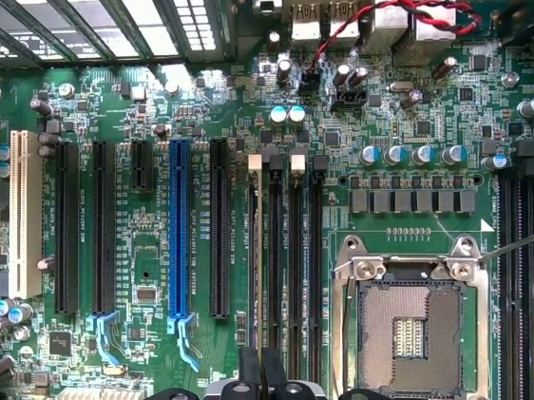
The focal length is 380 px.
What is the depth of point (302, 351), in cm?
19.1
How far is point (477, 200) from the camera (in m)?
0.187
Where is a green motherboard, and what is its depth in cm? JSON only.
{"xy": [319, 201], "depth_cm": 19.1}
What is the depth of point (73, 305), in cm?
19.7
